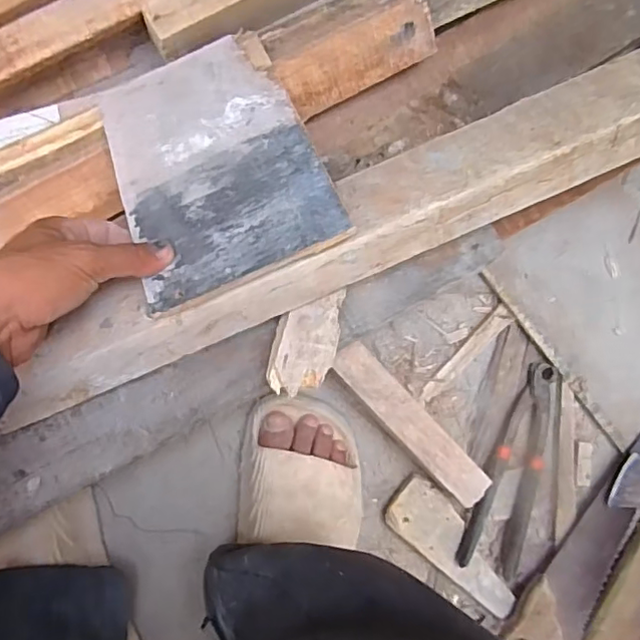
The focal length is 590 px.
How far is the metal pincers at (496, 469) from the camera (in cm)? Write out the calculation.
Opposite edges: (554, 367), (503, 573)
Physical span ≈ 22.0 cm
Apparent span = √((554 − 503)² + (573 − 367)²) = 212 px
Depth = focal length × physical span ÷ apparent span = 590 × 22.0 ÷ 212 = 61.2 cm
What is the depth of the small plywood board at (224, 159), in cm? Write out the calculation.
Opposite edges: (165, 65), (254, 277)
Physical span ≈ 18.0 cm
Apparent span = √((254 − 165)² + (277 − 65)²) = 230 px
Depth = focal length × physical span ÷ apparent span = 590 × 18.0 ÷ 230 = 46.2 cm
